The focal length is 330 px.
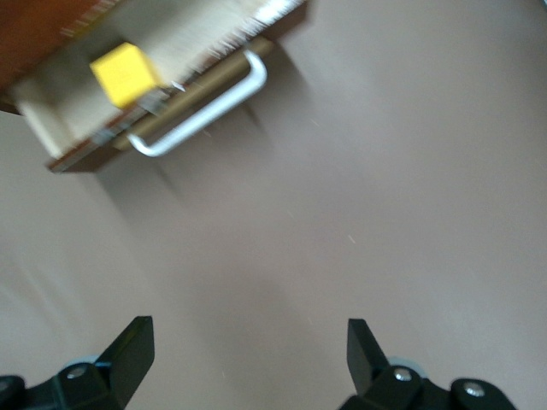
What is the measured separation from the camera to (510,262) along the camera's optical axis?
504mm

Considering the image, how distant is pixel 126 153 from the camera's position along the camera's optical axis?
0.523 meters

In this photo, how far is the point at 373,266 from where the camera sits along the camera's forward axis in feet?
1.694

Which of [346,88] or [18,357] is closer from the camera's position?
[346,88]

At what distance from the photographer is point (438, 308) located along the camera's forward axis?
1.694 feet

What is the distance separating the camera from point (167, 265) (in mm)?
534

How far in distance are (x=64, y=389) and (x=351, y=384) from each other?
1.738 feet

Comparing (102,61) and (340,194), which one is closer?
(102,61)

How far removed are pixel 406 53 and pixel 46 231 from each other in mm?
635

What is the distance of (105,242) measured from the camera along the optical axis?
0.537m

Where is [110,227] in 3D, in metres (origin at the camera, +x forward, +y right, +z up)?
(0.534, -0.268, -0.035)

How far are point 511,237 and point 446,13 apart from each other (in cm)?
35.1

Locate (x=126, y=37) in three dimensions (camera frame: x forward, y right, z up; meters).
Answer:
(0.391, -0.177, 0.202)

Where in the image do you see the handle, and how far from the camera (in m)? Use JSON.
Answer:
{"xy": [206, 110], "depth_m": 0.366}

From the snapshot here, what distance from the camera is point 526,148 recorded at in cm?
49.0

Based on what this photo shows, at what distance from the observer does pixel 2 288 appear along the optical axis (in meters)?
0.553

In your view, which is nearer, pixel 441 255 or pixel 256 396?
pixel 441 255

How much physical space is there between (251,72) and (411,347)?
0.479 m
